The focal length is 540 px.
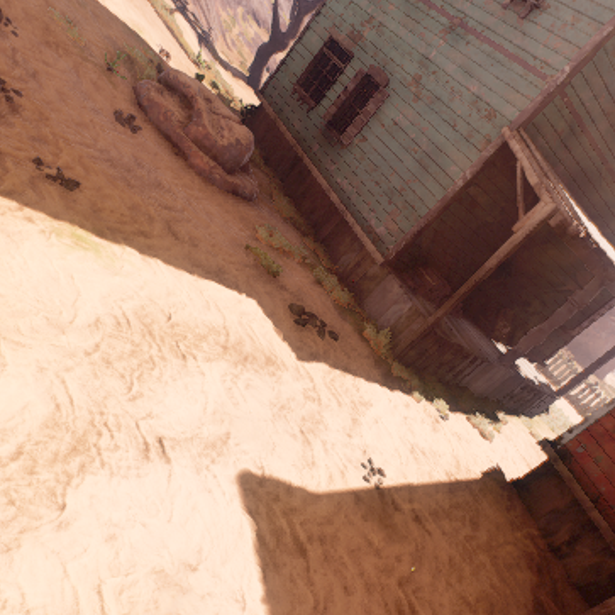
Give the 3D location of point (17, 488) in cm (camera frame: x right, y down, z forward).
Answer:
(-174, 109, 310)

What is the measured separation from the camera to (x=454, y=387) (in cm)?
1093

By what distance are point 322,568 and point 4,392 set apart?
2.84 m

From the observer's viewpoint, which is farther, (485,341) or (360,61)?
(360,61)

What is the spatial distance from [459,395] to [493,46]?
6580 mm

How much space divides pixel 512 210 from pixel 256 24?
86.1 feet

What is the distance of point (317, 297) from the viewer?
31.7 ft

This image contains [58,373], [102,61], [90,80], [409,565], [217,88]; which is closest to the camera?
[58,373]

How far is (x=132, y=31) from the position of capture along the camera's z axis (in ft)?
44.0

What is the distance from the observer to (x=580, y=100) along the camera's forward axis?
9969 mm

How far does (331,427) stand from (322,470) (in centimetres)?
89

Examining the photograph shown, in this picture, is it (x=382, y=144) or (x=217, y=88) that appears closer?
(x=382, y=144)

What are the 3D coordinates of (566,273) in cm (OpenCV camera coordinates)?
(626, -74, 1348)

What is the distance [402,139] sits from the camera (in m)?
11.6

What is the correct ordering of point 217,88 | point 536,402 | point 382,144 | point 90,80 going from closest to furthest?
1. point 90,80
2. point 382,144
3. point 536,402
4. point 217,88

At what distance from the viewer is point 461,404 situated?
34.7 feet

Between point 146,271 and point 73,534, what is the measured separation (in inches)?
142

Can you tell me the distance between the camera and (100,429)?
3.88m

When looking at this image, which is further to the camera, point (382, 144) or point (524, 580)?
point (382, 144)

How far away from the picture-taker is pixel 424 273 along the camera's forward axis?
36.3ft

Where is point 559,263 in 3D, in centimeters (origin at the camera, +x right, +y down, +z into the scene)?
(590, -96, 1306)

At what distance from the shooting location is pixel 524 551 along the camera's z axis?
755cm

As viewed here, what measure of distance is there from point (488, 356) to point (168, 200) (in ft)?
22.7
